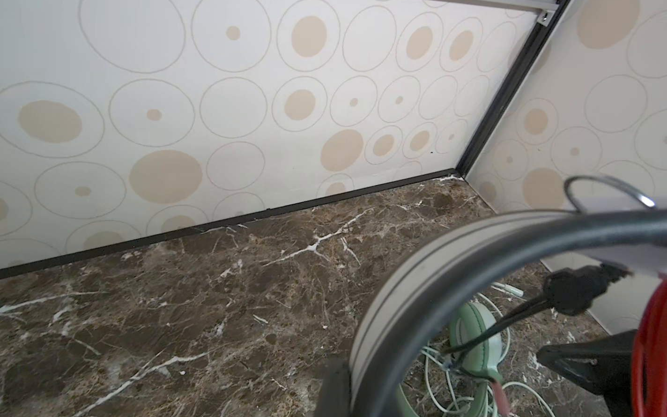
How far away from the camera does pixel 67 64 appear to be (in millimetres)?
384

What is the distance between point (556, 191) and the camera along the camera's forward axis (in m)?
0.712

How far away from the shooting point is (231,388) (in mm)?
448

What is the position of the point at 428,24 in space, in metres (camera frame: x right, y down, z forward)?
(0.174, -0.312, 0.549)

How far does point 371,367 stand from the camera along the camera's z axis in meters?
0.069

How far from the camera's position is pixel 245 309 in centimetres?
52.1

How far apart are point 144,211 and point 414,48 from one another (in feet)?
1.820

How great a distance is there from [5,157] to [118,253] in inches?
7.32

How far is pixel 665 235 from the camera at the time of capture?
6.6 centimetres

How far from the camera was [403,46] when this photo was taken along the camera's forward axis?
56.0 centimetres

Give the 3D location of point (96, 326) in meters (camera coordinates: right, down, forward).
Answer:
(-0.328, 0.153, 0.470)

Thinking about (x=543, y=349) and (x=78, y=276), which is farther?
(x=78, y=276)

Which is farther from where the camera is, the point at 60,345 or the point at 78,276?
the point at 78,276

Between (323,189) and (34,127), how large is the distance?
47.8cm

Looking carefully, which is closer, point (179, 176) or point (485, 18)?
point (179, 176)

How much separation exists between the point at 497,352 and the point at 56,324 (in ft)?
2.036

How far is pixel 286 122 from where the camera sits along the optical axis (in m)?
0.570

